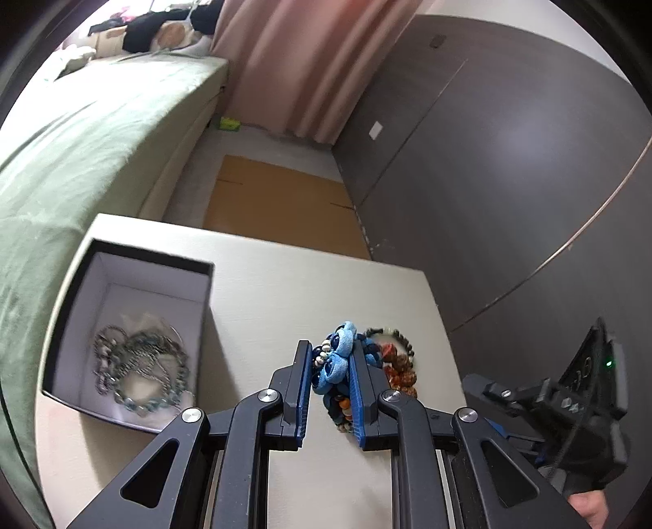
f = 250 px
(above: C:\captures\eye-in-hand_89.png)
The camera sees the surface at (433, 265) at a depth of 73.4 centimetres.
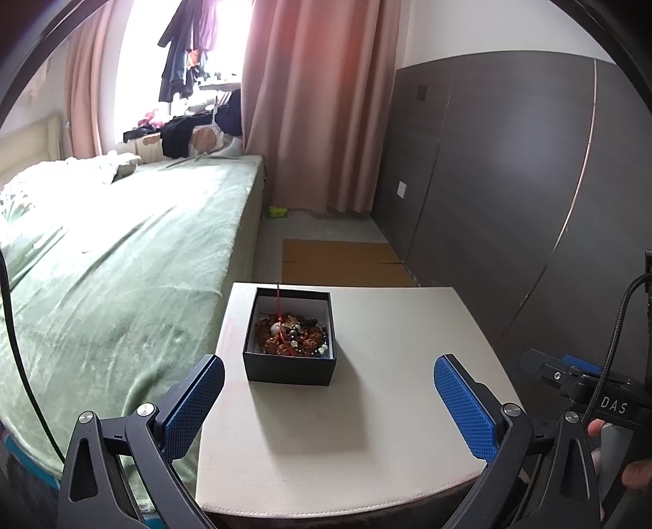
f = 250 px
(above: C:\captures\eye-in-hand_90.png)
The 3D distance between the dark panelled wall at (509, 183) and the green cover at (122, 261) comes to 109.7 centimetres.
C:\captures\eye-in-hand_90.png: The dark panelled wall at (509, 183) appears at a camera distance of 60.1 centimetres.
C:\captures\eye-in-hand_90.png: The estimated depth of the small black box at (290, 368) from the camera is 26.5 centimetres.
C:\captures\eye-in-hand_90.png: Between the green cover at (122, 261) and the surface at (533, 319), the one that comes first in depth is the green cover at (122, 261).
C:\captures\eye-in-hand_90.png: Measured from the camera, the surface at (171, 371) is 26.5 centimetres away.
